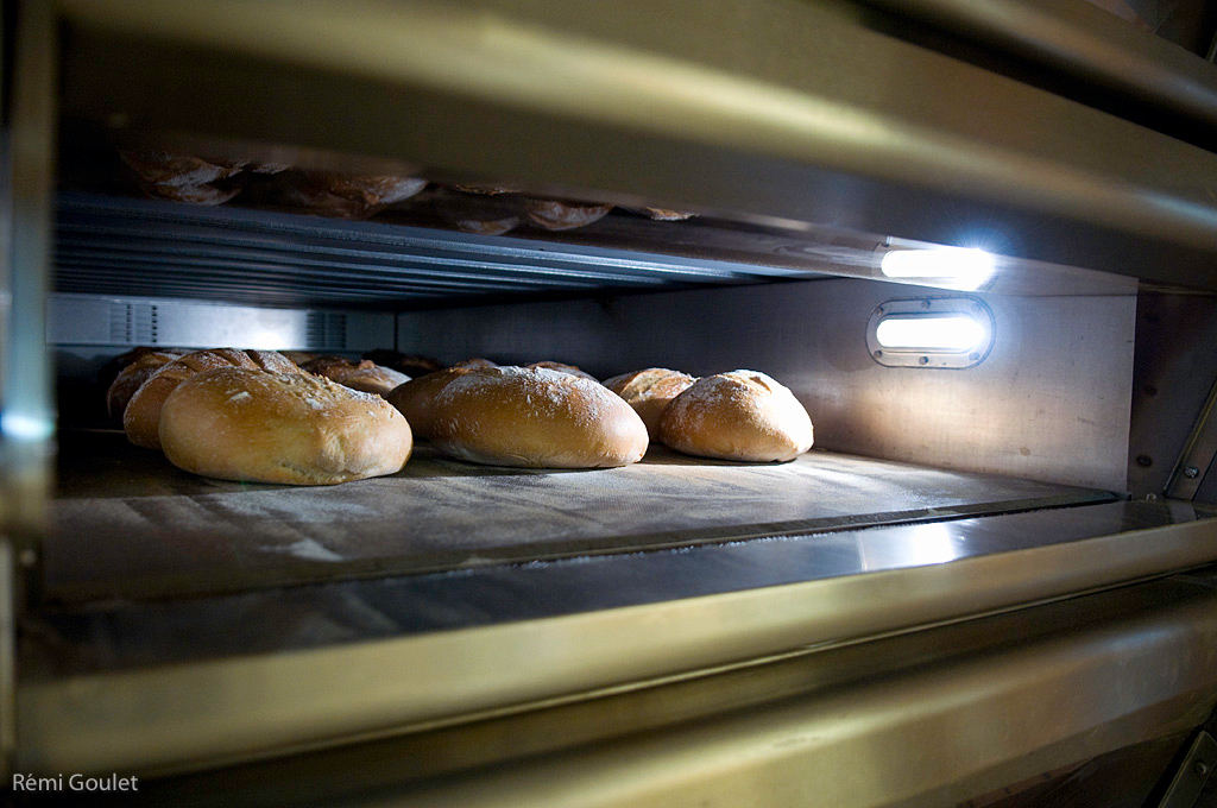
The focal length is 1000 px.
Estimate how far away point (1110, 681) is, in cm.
59.4
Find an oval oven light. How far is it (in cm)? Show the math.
Location: (931, 333)
Edges: (866, 335), (995, 330)
Apparent size = √((995 - 866)² + (335 - 330)²) = 129 px
Actual size ≈ 12.0 cm
Depth = focal length × actual size / apparent size = 1000 × 12.0 / 129 = 93.0 cm
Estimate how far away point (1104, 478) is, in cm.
82.4
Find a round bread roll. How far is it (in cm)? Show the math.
Location: (281, 428)
Edges: (161, 418), (411, 441)
Apparent size = √((411 - 161)² + (441 - 418)²) = 251 px
Actual size ≈ 18.4 cm
Depth = focal length × actual size / apparent size = 1000 × 18.4 / 251 = 73.3 cm
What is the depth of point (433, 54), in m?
0.373
